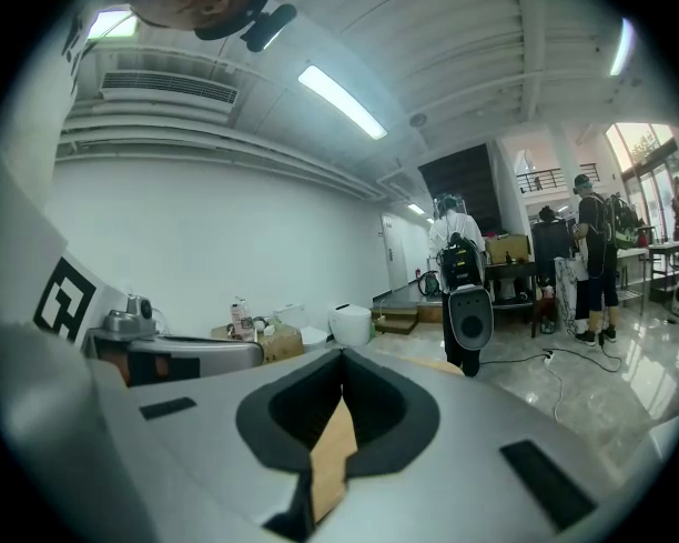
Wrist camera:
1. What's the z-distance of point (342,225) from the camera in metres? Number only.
2.91
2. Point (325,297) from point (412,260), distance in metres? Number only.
3.96
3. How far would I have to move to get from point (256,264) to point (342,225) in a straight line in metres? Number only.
1.67
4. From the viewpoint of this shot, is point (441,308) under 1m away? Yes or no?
No.
